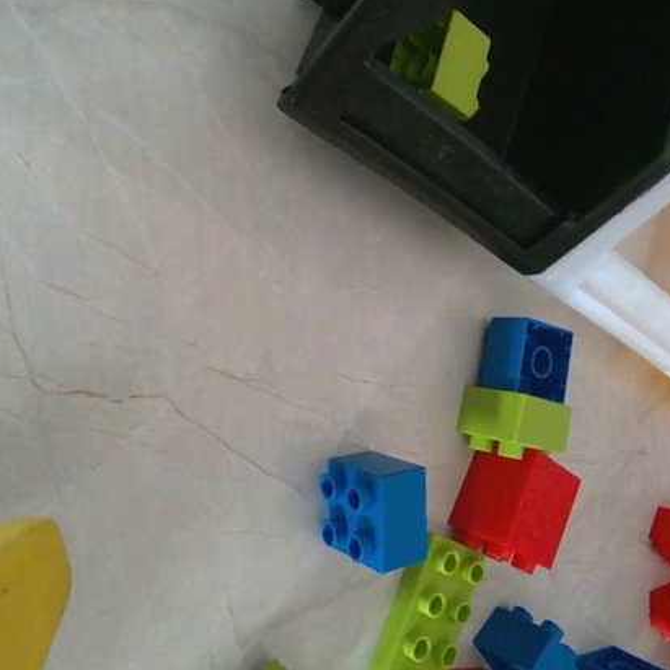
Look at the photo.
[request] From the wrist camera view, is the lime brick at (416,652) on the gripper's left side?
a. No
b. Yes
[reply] a. No
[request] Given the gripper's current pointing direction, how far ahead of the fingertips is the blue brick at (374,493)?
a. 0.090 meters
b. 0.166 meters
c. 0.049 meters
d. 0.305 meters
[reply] a. 0.090 meters
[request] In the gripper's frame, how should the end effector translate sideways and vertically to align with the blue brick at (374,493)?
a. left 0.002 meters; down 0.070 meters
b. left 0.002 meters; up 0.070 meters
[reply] a. left 0.002 meters; down 0.070 meters
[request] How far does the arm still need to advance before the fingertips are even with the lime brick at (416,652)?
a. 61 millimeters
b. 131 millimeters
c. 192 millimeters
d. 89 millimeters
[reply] d. 89 millimeters
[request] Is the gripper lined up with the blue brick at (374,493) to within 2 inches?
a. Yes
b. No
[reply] b. No
